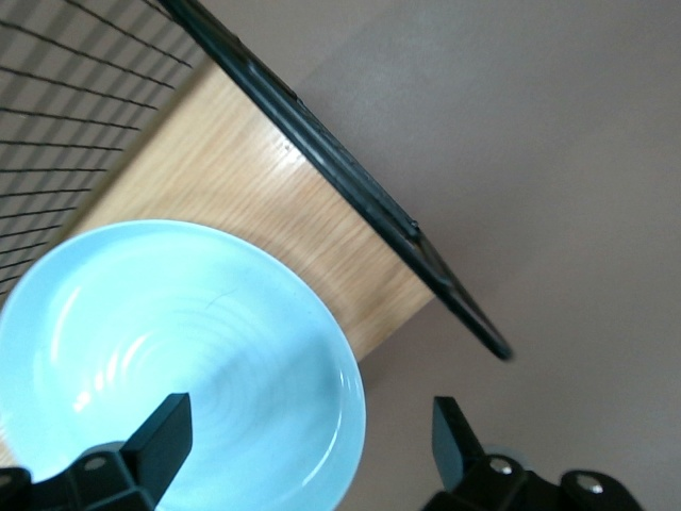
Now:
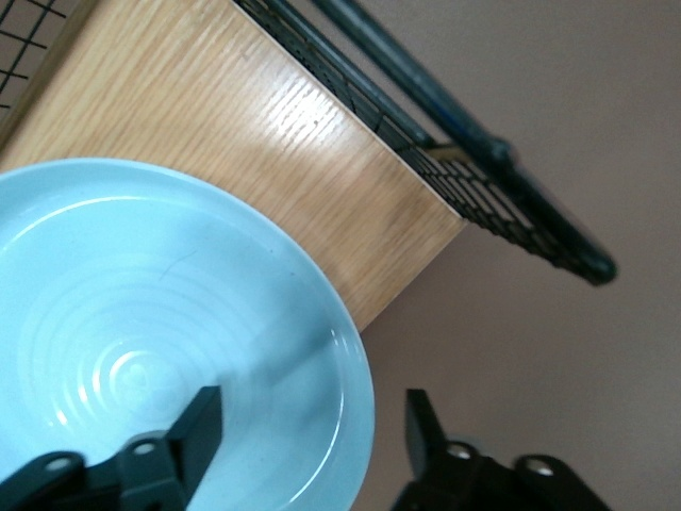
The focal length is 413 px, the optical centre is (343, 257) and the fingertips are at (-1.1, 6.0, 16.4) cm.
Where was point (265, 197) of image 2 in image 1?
[292, 253]
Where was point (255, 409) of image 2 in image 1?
[271, 415]
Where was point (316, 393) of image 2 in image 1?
[319, 408]
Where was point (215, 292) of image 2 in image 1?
[248, 322]
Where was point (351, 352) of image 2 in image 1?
[350, 378]
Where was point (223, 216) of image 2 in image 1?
[259, 264]
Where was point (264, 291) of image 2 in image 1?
[286, 324]
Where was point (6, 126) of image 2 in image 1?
[100, 183]
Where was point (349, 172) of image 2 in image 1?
[359, 239]
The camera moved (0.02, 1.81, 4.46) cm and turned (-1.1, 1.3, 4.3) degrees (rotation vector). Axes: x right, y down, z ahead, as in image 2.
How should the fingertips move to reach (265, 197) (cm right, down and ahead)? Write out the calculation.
Same point in image 1: (292, 253)
Lens distortion: small
Without the rotation = (292, 253) rotated by (1.1, -1.3, -4.3) degrees = (282, 249)
Disparity in y = 249 - 197 = 52 px
Pixels from centre = 249 - 257 = -8 px
Depth = (focal length · move down - pixels from centre · move ahead) / disparity = (413 · 1.81 - (-8) · 4.46) / 52 = (747.53 - (-35.68)) / 52 = 783.21 / 52 = 15.1 cm
Right of the camera = (x - centre x) · depth / focal length = (265 - 343) · 15.1 / 413 = -2.9 cm
Down from the camera = (y - centre y) · depth / focal length = (197 - 257) · 15.1 / 413 = -2.2 cm
From the fingertips = (right, down, depth) - fingertips = (-2.9, -2.2, 15.1) - (-1.1, 6.0, 16.4) = (-1.8, -8.2, -1.3) cm
If I closed now, would that point be between the fingertips? no
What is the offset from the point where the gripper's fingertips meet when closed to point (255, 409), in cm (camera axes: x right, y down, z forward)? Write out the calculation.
Same point in image 1: (271, 415)
Lens distortion: small
Without the rotation = (271, 415) rotated by (1.1, -1.3, -4.3) degrees = (274, 412)
Disparity in x = 274 - 255 = 19 px
Pixels from centre = 274 - 343 = -69 px
Depth = (focal length · move right - pixels from centre · move ahead) / disparity = (413 · 0.02 - (-69) · 4.46) / 19 = (8.26 - (-307.74)) / 19 = 316 / 19 = 16.6 cm
Right of the camera = (x - centre x) · depth / focal length = (255 - 343) · 16.6 / 413 = -3.5 cm
Down from the camera = (y - centre y) · depth / focal length = (409 - 257) · 16.6 / 413 = 6.1 cm
From the fingertips = (right, down, depth) - fingertips = (-3.5, 6.1, 16.6) - (-1.1, 6.0, 16.4) = (-2.4, 0.1, 0.2) cm
If I closed now, would that point be between the fingertips? maybe
